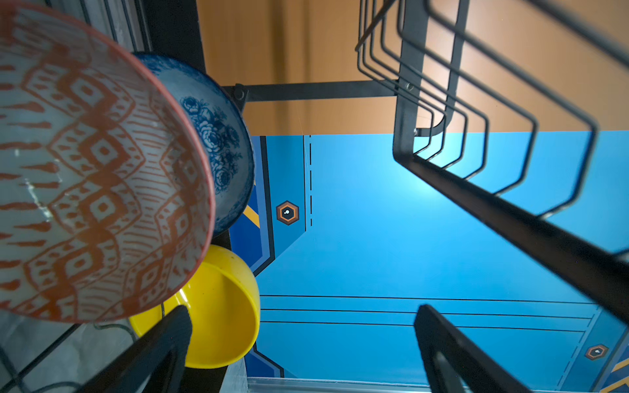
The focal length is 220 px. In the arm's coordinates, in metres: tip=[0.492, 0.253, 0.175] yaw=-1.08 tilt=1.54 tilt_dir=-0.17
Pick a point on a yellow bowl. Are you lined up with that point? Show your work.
Yellow bowl: pixel (219, 295)
Going straight down, the gripper lands at: (95, 316)
Offset right in the image ≈ 0.126 m
Offset up in the image ≈ 0.010 m
Image right, in the arm's axes = (cos(yaw), sin(yaw)) = (cos(-1.08), sin(-1.08)) = (0.471, -0.882)
Image up, in the arm's axes = (-sin(yaw), cos(yaw)) = (0.882, 0.471)
Move = offset right * image right + offset up * image up = 0.126 * (0.471, -0.882) + 0.010 * (0.882, 0.471) = (0.068, -0.106) m
New position = tip + move = (0.492, 0.253) + (0.068, -0.106) = (0.560, 0.147) m
Distance to move = sqrt(0.068^2 + (-0.106)^2) = 0.126 m
Lined up (within 0.02 m)? 0.126 >= 0.02, so no
